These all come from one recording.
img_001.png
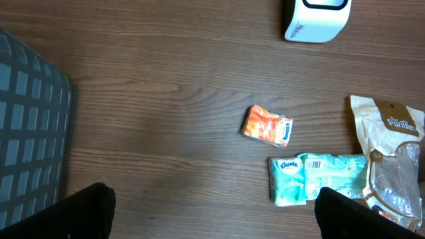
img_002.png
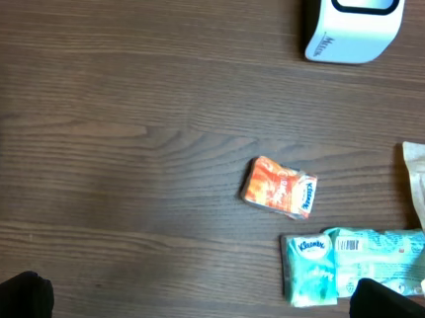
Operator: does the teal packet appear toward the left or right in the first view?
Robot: right
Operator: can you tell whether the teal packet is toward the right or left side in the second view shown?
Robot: right
